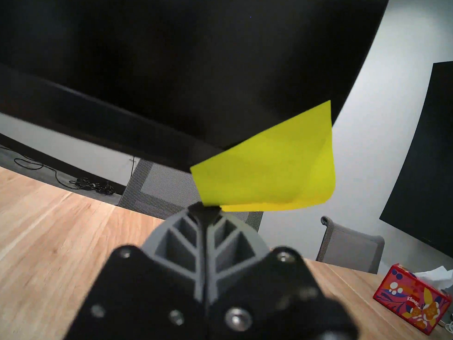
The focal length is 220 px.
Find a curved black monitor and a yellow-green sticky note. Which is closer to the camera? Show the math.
Curved black monitor: at (167, 40), depth ≈ 6.7 cm
Yellow-green sticky note: at (282, 169), depth ≈ 10.6 cm
Depths: 6.7 < 10.6
Closer: curved black monitor
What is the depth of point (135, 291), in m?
0.061
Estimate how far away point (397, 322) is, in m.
0.446
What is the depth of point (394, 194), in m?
1.054
